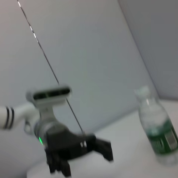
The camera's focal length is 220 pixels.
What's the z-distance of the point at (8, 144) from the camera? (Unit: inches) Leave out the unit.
31.6
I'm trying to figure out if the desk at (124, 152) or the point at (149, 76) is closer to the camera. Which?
desk at (124, 152)
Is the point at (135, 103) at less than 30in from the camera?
no
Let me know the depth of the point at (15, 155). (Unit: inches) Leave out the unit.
31.9
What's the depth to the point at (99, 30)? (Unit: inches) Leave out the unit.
35.4
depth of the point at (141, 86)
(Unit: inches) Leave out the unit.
37.8
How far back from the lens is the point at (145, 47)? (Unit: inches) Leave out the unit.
35.2
